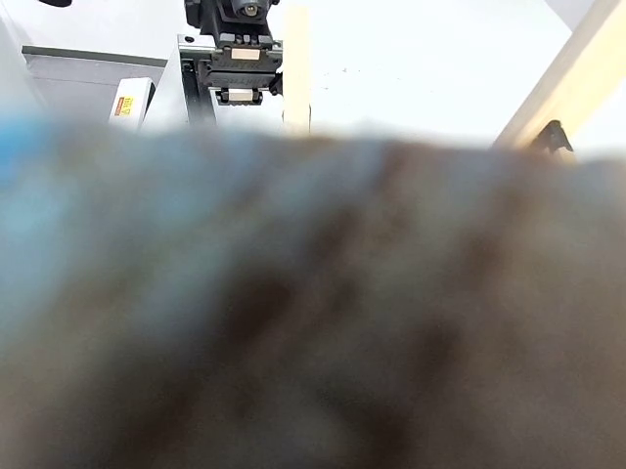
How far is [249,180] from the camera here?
8.9 cm

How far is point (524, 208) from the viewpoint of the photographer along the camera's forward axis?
0.090 m

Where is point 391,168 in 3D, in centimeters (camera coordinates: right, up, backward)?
(2.8, 2.7, -9.6)

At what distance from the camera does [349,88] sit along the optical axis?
16.48 inches

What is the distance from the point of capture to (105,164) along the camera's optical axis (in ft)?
0.314

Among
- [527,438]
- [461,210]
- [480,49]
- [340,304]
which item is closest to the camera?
[527,438]

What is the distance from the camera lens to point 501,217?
8.6cm

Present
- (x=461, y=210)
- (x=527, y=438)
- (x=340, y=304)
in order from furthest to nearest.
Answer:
(x=461, y=210), (x=340, y=304), (x=527, y=438)

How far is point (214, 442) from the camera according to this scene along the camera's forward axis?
4.7 centimetres

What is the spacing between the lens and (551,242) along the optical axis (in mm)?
81

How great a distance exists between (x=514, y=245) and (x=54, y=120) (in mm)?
161

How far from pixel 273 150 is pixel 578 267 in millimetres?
90

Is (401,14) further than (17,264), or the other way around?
(401,14)

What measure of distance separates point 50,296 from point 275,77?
220mm

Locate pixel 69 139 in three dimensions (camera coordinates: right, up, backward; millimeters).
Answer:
(-83, 40, -105)

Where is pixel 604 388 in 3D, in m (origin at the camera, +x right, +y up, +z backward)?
(0.053, -0.024, -0.052)

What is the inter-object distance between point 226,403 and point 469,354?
4.6 centimetres

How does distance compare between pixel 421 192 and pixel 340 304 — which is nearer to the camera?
pixel 340 304

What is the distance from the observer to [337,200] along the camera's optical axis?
86mm

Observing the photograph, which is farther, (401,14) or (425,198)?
(401,14)

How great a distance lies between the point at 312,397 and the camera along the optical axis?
5.3 centimetres

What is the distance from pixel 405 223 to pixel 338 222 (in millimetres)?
19
